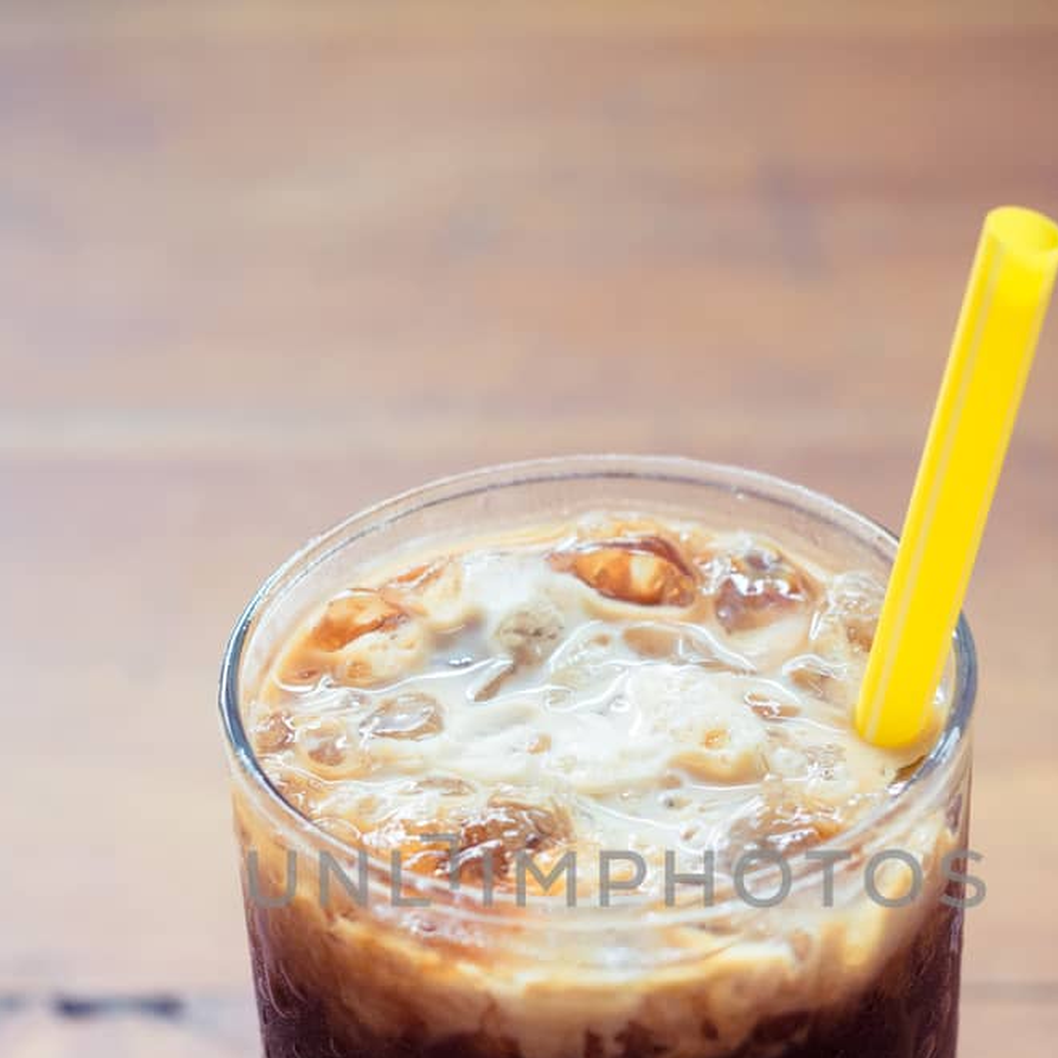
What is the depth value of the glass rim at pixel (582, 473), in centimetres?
45.5 centimetres
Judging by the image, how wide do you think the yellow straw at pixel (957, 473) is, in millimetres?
7 millimetres
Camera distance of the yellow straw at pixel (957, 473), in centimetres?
39.4 centimetres
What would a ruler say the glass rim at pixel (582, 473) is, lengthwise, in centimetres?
7.9 centimetres
